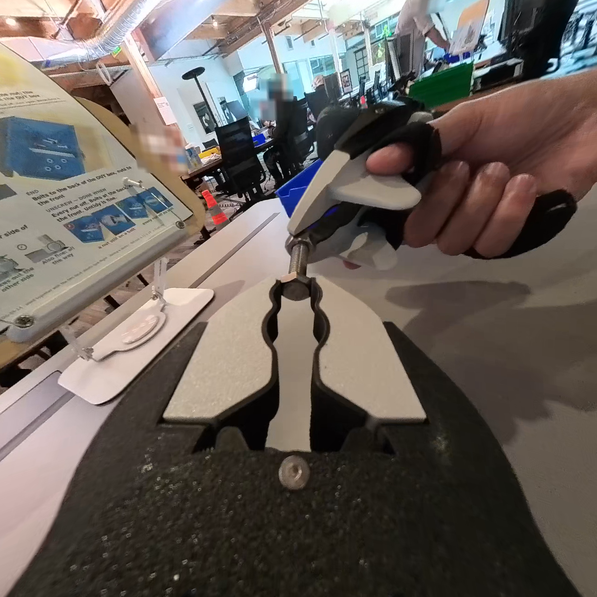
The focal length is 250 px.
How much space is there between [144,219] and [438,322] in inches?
14.89

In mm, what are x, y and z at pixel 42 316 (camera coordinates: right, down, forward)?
(-235, 16, 230)

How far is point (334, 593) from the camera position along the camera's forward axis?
0.119ft

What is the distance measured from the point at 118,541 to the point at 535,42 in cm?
394.9

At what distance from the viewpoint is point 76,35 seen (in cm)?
397.2

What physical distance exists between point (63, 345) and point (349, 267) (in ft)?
7.13

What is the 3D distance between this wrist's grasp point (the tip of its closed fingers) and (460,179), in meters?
0.12

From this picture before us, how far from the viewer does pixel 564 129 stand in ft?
0.48

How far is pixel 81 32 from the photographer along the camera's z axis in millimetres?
3976

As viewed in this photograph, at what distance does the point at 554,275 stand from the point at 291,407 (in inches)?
11.24

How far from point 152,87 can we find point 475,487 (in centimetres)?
633.5

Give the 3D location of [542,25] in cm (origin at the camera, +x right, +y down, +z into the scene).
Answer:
(213.7, -239.1, 219.7)

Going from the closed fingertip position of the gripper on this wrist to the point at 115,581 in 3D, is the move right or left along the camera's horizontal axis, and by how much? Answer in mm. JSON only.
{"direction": "left", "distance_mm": 26}

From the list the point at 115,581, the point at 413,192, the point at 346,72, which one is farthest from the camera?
the point at 346,72

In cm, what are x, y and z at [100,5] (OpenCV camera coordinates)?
(-297.7, -439.7, 376.2)

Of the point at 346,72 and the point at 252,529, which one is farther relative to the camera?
the point at 346,72

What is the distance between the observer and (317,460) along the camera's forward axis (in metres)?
0.05

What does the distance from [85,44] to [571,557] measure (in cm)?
645.9

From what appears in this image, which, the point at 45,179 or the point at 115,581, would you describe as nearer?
the point at 115,581

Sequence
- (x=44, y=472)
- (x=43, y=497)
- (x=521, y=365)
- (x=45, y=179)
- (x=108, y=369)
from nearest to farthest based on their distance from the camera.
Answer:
(x=521, y=365), (x=43, y=497), (x=44, y=472), (x=45, y=179), (x=108, y=369)

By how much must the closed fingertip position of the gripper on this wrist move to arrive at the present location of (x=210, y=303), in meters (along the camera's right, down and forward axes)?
(-0.149, 0.018, 0.281)

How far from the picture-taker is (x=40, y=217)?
27.0cm

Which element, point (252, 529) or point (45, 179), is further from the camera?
point (45, 179)

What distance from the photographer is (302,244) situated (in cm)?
14.7

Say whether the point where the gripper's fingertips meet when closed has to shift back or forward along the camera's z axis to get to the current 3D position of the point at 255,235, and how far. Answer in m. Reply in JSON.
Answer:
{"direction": "forward", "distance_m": 0.476}

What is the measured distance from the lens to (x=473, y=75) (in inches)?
51.43

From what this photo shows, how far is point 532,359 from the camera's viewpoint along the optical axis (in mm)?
192
